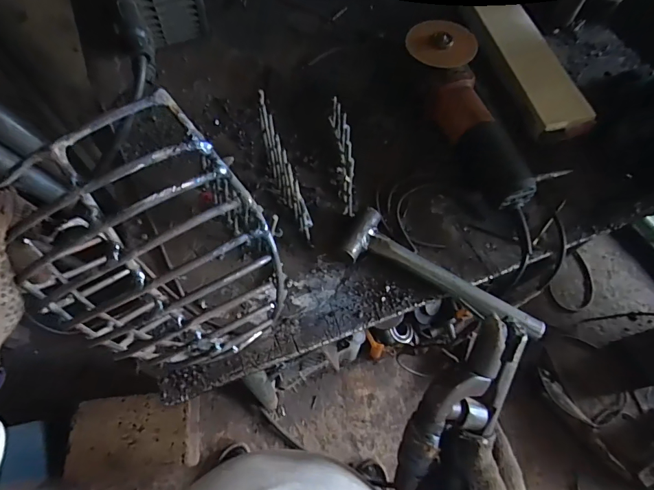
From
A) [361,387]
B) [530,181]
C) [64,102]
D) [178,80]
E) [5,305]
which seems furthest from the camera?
[361,387]

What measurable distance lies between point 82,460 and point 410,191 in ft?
3.553

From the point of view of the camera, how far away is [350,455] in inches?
46.57

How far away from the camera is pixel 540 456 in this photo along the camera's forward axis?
118.2 centimetres

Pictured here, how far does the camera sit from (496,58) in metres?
0.600

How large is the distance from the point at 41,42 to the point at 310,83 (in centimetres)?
75.7

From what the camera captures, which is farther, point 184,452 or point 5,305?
point 184,452

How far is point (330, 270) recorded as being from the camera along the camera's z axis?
48.2 centimetres

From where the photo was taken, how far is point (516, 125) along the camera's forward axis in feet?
1.835

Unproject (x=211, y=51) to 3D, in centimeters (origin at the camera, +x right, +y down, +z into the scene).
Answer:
(-18.1, -30.6, 63.5)

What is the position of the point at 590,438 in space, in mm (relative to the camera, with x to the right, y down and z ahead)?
(776, 569, 1185)

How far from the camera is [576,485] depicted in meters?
1.163

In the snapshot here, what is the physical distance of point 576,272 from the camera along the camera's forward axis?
144.4 centimetres

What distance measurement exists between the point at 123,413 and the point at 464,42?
1162mm

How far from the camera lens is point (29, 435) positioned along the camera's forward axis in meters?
1.073

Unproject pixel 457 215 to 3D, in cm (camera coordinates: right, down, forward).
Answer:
(17.0, -3.8, 52.5)

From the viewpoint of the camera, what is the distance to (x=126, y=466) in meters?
1.028

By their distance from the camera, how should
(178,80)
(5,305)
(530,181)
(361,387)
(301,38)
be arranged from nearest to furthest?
(5,305), (530,181), (178,80), (301,38), (361,387)

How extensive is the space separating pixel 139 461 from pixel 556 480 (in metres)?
1.163

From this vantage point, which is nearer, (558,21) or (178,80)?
(178,80)

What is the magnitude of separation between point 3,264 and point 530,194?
1.624ft

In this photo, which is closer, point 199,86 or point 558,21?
point 199,86

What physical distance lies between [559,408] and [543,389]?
64 millimetres
